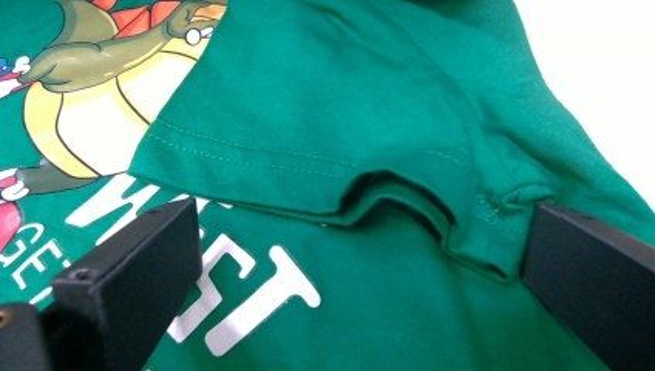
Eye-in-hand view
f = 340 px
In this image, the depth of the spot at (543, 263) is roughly 7.7 centimeters.
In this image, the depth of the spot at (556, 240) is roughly 7.5 centimeters.
